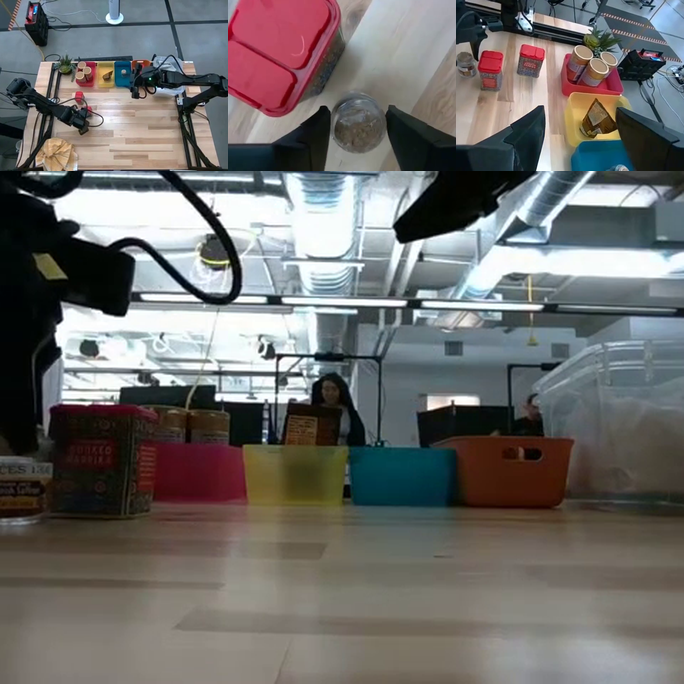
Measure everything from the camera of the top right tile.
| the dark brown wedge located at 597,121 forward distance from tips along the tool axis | 22.7 cm |
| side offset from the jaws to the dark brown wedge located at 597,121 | right by 6.1 cm |
